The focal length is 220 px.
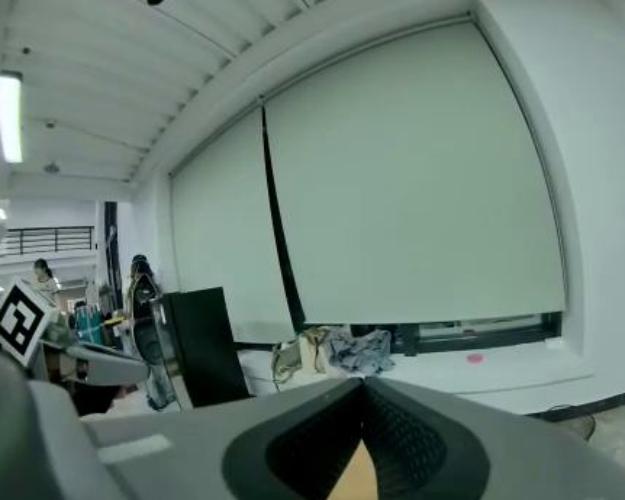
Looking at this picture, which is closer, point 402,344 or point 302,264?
point 402,344

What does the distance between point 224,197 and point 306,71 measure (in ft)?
4.16

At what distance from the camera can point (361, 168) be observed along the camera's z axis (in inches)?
50.01

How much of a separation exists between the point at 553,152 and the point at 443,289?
88.4 centimetres

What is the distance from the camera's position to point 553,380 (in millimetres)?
512

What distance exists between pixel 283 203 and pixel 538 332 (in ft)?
6.23

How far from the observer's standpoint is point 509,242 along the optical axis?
0.79 meters

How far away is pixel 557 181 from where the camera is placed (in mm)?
595

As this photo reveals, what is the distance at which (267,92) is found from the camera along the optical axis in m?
1.70

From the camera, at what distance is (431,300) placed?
1042 millimetres

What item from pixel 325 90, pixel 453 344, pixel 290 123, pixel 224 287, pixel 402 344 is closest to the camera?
pixel 453 344

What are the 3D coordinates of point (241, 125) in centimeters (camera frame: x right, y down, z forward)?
(-68.3, -113.6, 192.2)

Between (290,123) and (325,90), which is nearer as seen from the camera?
(325,90)

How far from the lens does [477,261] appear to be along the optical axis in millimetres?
890

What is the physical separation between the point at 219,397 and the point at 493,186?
199.6 centimetres

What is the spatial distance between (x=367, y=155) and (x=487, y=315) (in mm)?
1132

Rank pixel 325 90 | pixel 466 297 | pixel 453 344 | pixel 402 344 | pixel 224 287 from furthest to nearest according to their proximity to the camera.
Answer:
pixel 224 287 > pixel 325 90 > pixel 402 344 > pixel 453 344 > pixel 466 297

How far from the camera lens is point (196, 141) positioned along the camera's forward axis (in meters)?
2.24

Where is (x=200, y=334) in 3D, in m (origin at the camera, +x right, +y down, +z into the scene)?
(-0.691, 0.488, 1.252)

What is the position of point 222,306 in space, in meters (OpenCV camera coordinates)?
(-0.599, 0.359, 1.415)

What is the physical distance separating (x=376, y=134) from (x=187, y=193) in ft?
7.26

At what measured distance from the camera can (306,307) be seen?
5.166 ft

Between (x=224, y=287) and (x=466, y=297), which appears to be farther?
(x=224, y=287)
